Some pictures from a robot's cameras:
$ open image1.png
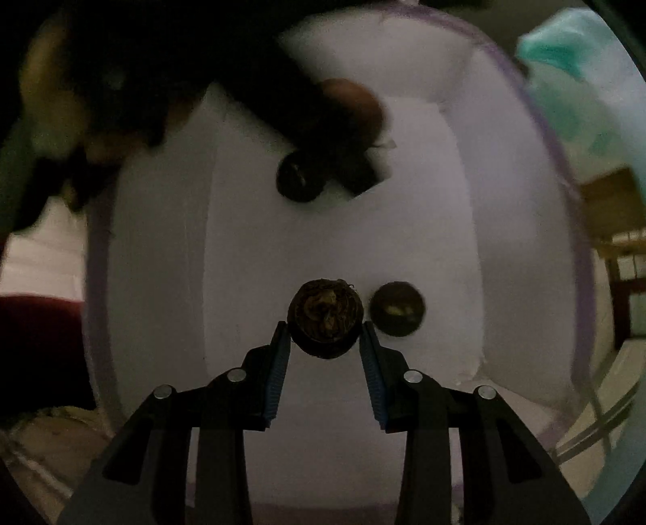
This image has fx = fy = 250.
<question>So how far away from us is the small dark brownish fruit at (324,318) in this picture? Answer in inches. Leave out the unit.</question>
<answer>4.3</answer>
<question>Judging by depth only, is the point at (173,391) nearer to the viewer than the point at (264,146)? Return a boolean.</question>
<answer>true</answer>
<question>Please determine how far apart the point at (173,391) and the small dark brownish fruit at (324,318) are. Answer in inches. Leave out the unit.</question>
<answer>2.7</answer>
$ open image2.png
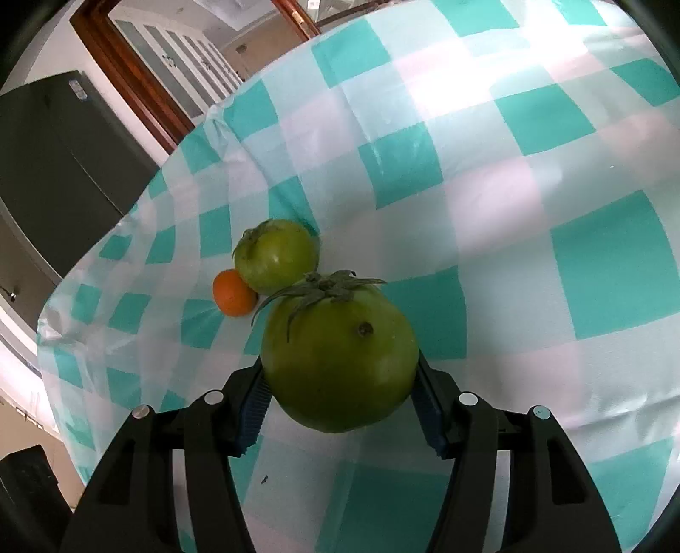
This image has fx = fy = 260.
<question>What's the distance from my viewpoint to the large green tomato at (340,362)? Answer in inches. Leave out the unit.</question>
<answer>3.0</answer>
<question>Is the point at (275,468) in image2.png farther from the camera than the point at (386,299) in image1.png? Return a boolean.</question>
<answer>false</answer>
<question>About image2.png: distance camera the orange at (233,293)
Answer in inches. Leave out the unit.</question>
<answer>8.3</answer>
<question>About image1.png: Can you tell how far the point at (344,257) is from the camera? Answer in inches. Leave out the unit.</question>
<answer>7.2</answer>
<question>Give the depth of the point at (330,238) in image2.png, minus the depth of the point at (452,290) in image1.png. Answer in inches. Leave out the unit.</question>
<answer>1.5</answer>
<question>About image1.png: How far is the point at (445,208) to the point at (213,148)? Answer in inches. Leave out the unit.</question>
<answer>8.4</answer>
